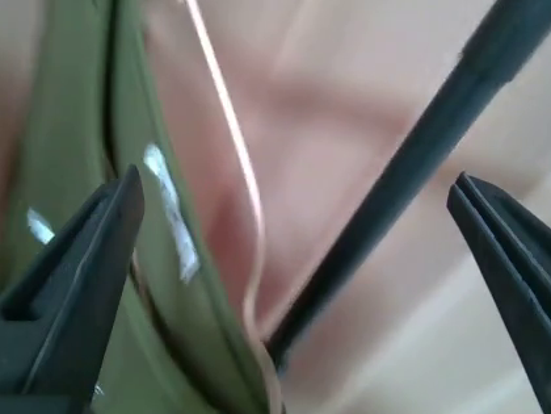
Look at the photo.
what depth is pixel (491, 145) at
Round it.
42 centimetres
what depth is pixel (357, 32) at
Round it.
35 centimetres
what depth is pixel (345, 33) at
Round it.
35 centimetres
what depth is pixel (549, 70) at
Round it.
37 centimetres
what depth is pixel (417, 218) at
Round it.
48 centimetres
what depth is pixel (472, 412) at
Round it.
79 centimetres
